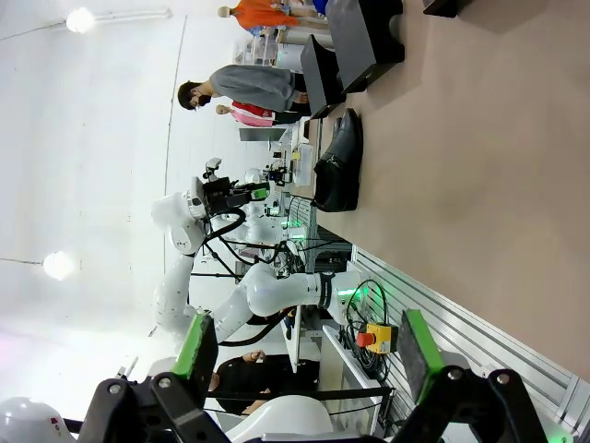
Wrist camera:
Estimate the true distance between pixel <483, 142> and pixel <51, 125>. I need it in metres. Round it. roughly 6.1 m
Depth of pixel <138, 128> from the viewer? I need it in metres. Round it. roughly 4.8 m
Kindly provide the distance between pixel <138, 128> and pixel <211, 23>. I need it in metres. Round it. roughly 2.3 m
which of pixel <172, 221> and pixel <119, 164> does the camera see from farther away pixel <119, 164>
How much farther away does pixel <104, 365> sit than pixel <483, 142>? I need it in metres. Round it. roughly 2.9 m
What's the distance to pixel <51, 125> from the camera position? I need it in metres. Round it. roughly 4.3 m
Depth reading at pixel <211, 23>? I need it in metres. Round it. roughly 5.0 m
